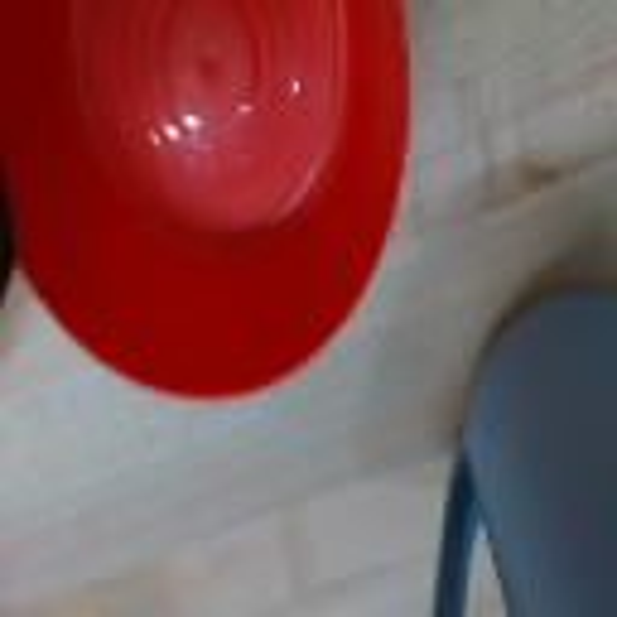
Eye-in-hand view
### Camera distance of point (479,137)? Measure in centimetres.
19.3cm

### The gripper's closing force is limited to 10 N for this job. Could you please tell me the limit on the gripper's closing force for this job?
10 N

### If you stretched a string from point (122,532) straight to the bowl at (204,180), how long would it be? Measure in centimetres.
10.9cm

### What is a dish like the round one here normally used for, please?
Holding or serving food.

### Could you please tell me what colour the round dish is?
The round dish is red.

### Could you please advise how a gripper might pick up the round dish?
Grasp it gently by its outer rim and keep it level while lifting.

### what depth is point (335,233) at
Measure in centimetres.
18.4cm

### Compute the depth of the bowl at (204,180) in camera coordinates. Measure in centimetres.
18.9cm

